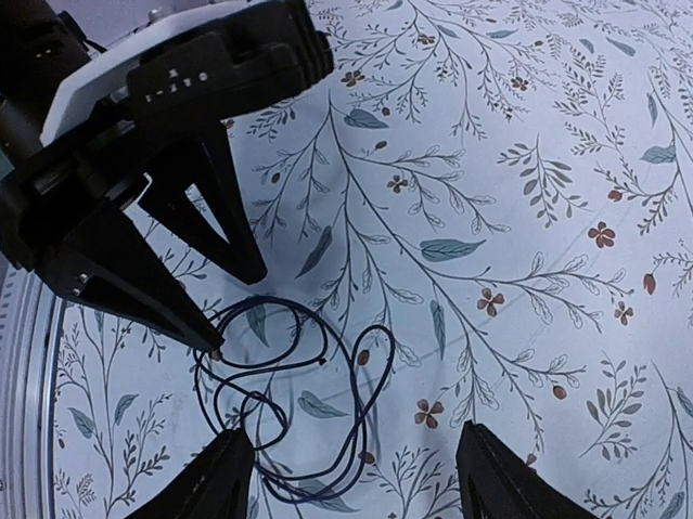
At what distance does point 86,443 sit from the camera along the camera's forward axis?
18.7 centimetres

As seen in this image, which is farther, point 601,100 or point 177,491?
point 601,100

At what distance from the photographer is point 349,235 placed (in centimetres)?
20.7

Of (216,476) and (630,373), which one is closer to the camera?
(216,476)

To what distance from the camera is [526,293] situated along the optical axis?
17.2 cm

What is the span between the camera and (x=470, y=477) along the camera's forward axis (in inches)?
3.39

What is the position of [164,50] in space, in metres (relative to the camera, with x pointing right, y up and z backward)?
(-0.042, 0.048, -0.069)

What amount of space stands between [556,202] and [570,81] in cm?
11.6

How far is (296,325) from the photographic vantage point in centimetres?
18.8

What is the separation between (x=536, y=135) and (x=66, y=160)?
24.7 centimetres

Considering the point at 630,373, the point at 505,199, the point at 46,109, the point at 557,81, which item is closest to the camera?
the point at 46,109

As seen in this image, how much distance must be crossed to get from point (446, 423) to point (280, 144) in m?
0.204

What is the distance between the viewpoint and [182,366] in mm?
196

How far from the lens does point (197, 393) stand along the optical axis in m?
0.187

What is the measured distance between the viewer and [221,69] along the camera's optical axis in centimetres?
6.9

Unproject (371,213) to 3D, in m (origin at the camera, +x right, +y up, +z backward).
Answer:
(0.014, 0.026, -0.209)

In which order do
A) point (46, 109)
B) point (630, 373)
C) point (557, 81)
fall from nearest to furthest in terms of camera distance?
point (46, 109) → point (630, 373) → point (557, 81)

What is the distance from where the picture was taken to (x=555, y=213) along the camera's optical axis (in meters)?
0.185

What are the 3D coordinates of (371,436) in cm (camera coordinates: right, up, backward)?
(1.2, -8.4, -16.1)

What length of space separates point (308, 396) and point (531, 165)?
0.601ft

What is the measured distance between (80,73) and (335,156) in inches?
6.78

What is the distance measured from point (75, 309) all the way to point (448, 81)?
33.2cm

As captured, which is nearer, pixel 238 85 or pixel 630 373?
pixel 238 85
